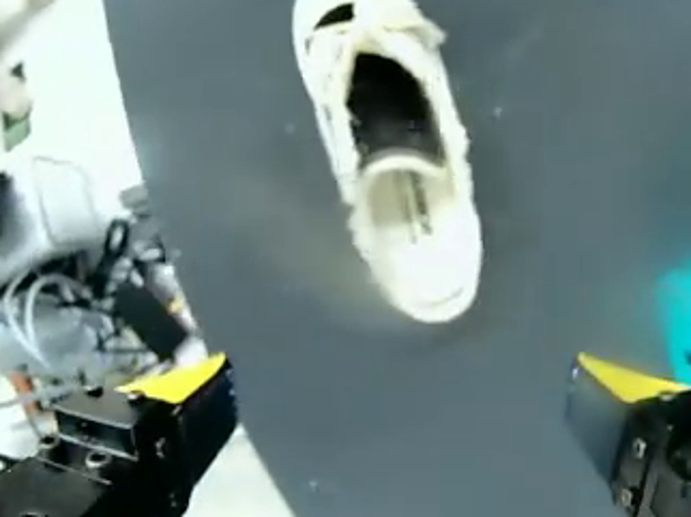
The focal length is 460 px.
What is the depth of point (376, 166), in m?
0.262
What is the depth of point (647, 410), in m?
0.074
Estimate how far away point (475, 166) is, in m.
0.344
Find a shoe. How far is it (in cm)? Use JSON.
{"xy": [370, 63], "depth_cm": 28.1}
